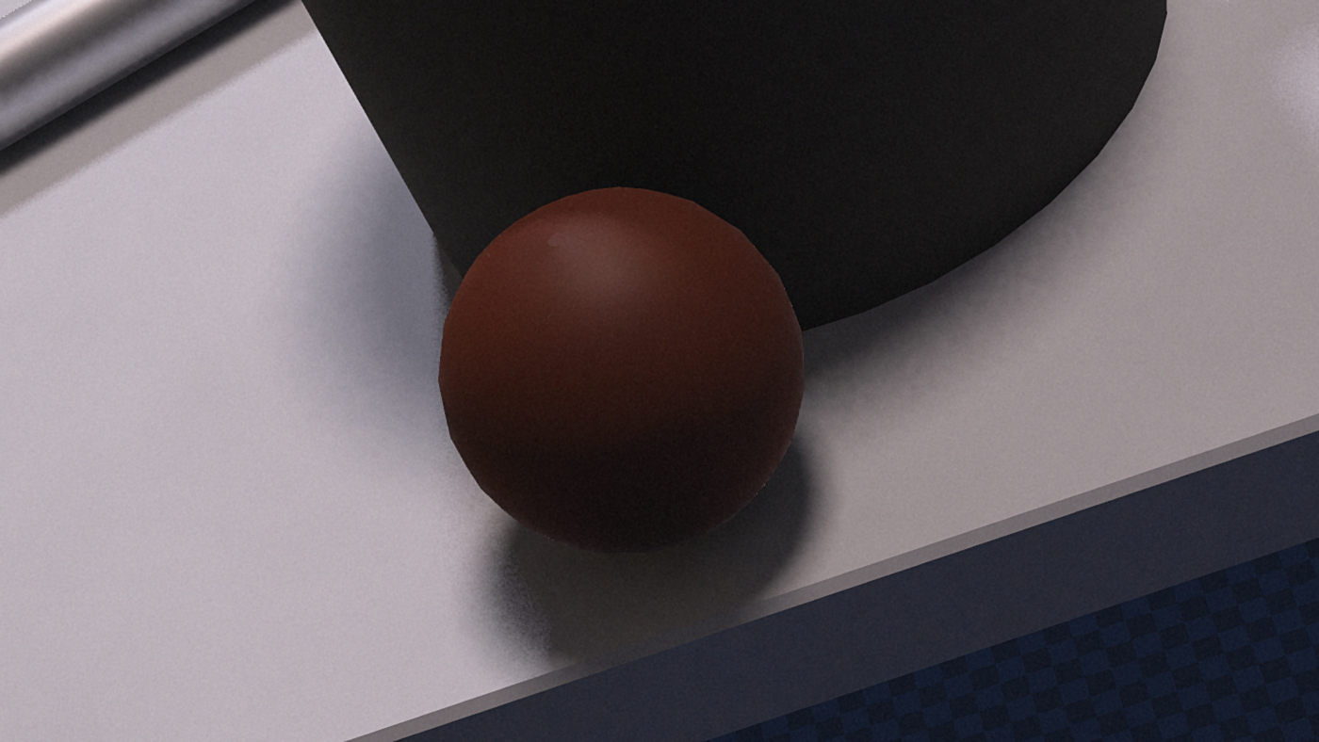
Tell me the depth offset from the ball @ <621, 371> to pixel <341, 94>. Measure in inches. around 7.4 inches
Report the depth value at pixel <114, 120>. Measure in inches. around 31.1 inches
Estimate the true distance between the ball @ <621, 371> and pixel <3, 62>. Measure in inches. around 10.2 inches
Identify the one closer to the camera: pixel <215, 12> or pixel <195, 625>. pixel <195, 625>
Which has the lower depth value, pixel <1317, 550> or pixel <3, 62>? pixel <3, 62>
